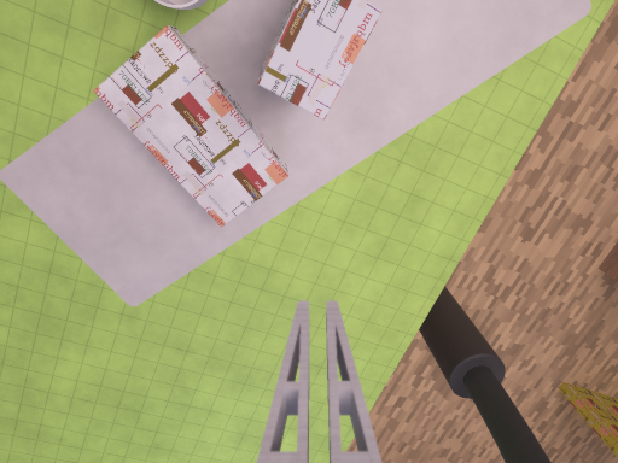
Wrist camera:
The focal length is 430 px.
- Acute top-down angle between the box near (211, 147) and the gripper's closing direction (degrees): 54
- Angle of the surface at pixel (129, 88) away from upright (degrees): 90
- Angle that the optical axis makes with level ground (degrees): 66
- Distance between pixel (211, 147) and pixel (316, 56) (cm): 17.9
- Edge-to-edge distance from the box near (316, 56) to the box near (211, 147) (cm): 4.1
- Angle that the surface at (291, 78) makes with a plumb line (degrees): 90
